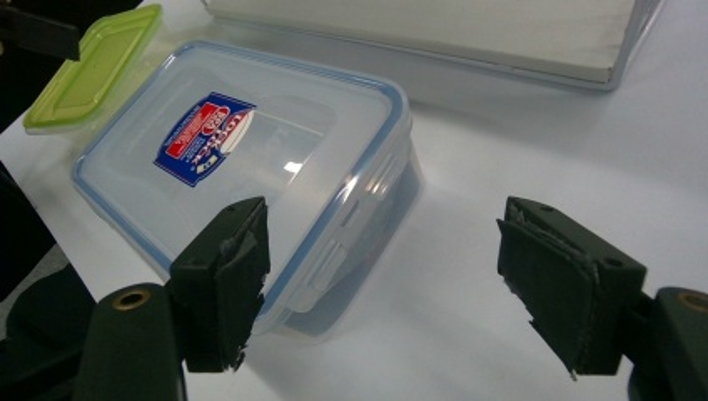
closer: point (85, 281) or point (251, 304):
point (251, 304)
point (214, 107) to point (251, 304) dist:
14 cm
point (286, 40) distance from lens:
33 cm
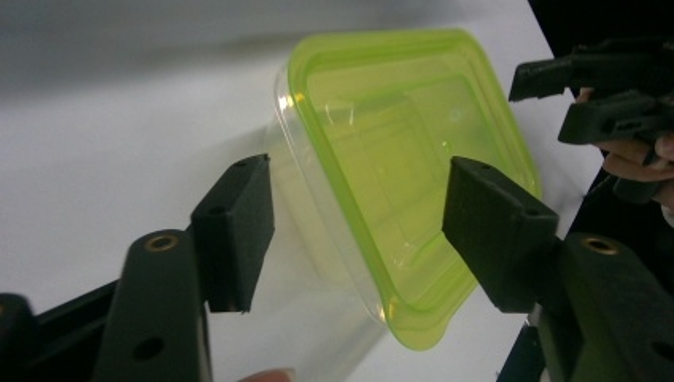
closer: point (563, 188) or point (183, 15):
point (183, 15)
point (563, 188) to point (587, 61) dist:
16 cm
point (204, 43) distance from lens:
15 cm
